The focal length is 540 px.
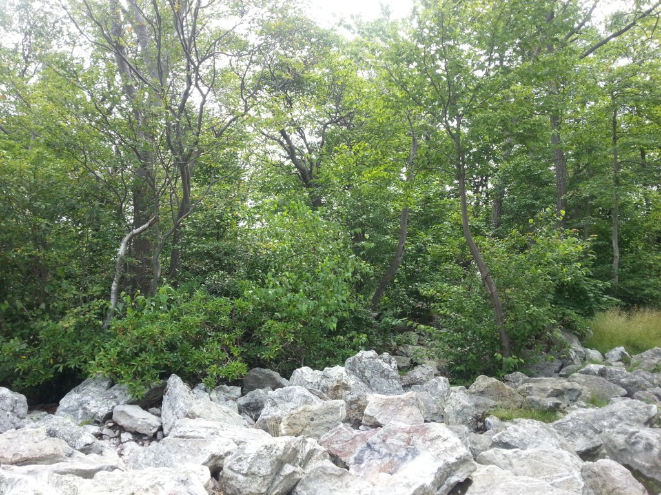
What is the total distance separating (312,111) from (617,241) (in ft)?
25.0

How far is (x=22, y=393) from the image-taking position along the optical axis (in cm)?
608

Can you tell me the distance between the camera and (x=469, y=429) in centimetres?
514

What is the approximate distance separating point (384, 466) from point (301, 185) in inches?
407

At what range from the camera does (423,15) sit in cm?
723

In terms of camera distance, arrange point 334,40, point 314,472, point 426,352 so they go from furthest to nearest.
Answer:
point 334,40, point 426,352, point 314,472

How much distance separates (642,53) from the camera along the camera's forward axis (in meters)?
11.7

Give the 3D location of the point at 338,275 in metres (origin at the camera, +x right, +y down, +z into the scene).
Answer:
(0.11, 0.40, 7.50)

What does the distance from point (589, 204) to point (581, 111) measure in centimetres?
235

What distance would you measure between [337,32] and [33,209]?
35.8ft

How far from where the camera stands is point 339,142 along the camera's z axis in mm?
14320

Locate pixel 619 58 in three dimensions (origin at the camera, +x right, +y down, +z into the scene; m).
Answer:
(6.76, -4.43, 12.61)

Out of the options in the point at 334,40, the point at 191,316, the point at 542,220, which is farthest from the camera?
the point at 334,40

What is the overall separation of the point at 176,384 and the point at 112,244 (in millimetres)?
2549

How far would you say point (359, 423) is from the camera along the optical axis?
5086 millimetres

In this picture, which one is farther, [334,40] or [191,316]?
[334,40]

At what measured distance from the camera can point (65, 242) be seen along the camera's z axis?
21.3 ft

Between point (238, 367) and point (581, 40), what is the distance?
574 inches

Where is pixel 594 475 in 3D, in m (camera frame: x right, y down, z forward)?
(1.72, 1.48, 3.50)

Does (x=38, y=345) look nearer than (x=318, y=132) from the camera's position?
Yes

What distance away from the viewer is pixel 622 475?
3.48 m

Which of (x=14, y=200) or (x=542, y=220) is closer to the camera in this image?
(x=14, y=200)

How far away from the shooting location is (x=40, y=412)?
5.47m
